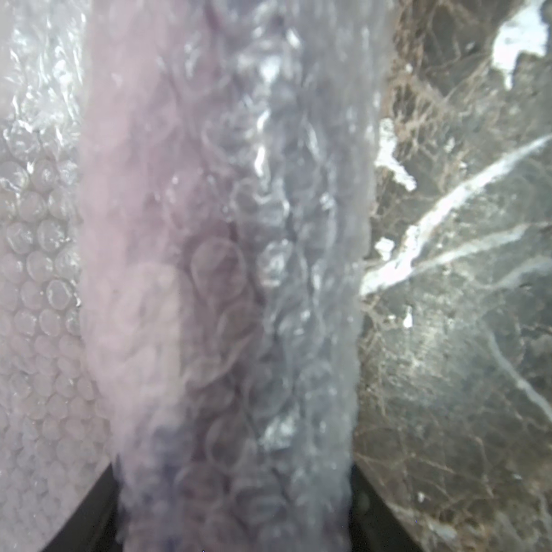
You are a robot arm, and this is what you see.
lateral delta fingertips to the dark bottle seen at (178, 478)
1.0 cm to the left.
